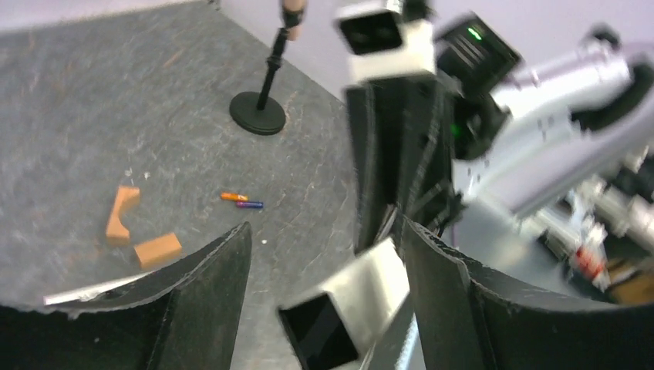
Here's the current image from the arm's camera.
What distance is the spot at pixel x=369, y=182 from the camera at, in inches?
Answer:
8.7 inches.
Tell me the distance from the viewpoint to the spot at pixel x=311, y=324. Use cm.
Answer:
11.1 centimeters.
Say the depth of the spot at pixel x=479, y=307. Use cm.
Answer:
7.4 centimeters.
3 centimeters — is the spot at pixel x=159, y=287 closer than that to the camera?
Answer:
No.
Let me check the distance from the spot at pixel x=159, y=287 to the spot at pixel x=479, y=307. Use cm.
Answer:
7.3 centimeters.
